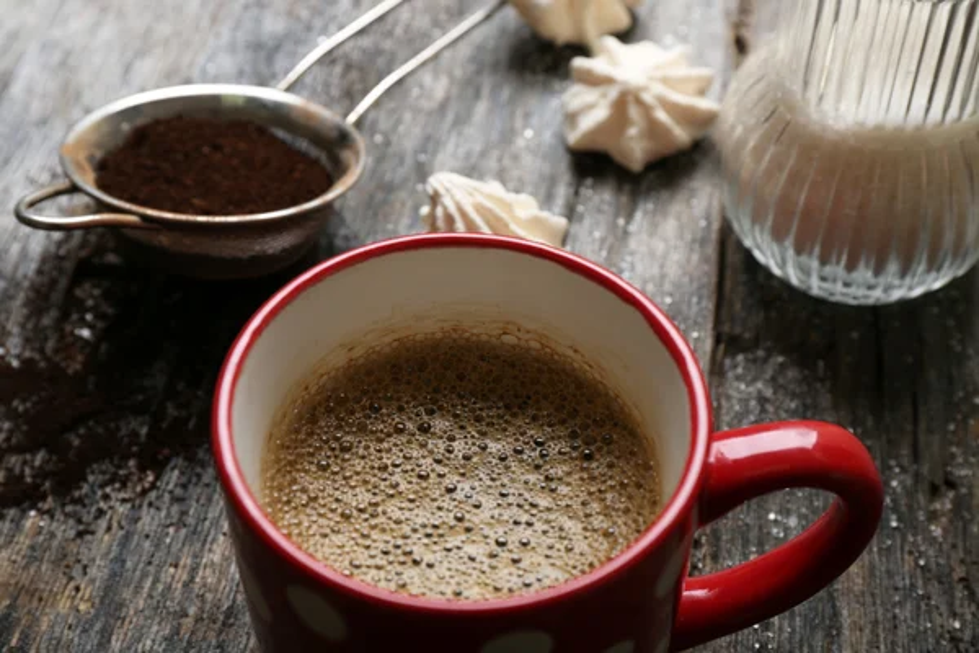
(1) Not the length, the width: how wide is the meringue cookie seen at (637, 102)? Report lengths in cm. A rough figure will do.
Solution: 4 centimeters
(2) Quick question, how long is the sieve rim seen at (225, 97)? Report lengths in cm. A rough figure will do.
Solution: 7 centimeters
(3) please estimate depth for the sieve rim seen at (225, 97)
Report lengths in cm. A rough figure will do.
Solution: 43 centimeters
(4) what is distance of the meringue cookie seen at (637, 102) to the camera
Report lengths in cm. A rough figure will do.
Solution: 44 centimeters
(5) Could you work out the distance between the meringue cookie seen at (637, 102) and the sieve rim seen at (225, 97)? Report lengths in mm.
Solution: 98 millimeters
